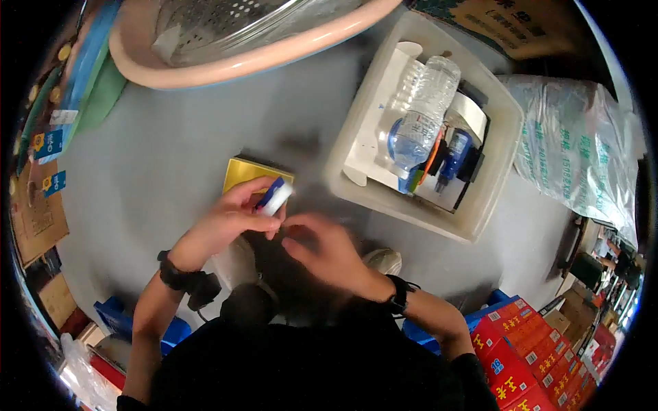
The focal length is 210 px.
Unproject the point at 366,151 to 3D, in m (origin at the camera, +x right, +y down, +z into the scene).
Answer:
(0.057, -0.090, 0.333)

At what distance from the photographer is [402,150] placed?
303mm

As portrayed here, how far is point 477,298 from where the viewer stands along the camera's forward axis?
0.68m

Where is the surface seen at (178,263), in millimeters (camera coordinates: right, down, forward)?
(-198, 74, 214)

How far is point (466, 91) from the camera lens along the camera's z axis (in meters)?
0.29

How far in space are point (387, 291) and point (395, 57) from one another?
379mm

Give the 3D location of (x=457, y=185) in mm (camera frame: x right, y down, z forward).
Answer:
(292, -49, 425)

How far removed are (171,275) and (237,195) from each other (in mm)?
149

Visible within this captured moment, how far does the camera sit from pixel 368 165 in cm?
34.0

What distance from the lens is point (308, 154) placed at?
0.43 metres

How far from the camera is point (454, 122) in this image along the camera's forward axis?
351 millimetres

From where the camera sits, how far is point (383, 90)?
0.30m

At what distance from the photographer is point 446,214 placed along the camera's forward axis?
361 millimetres

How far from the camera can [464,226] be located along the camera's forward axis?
13.50 inches
